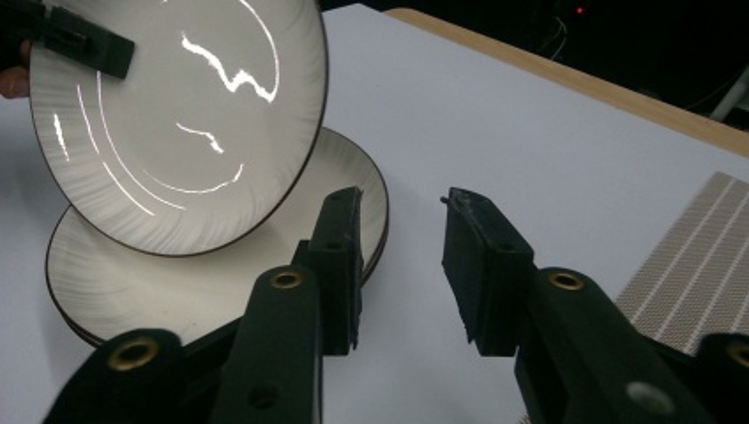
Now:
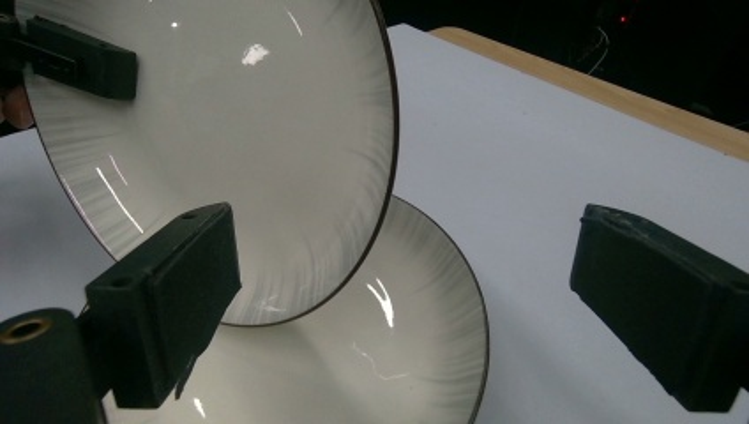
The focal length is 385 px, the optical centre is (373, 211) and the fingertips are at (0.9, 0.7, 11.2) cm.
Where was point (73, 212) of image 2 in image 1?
[44, 168]
